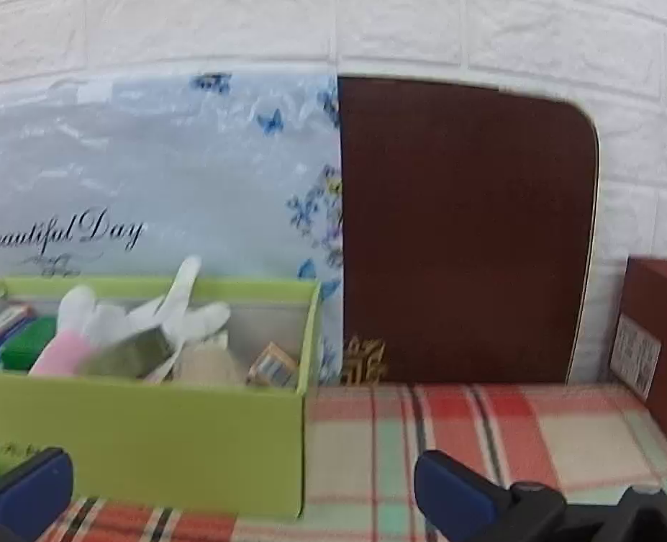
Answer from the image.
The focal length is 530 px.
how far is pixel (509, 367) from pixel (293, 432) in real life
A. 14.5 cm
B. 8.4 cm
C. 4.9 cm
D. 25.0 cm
D
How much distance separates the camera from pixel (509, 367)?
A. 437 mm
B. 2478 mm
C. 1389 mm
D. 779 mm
A
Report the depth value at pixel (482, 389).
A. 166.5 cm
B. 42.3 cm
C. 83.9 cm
B
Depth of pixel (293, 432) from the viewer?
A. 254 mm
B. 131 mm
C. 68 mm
A
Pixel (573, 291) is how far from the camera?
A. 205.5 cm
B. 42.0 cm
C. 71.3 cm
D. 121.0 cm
B
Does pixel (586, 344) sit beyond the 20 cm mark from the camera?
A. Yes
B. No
A
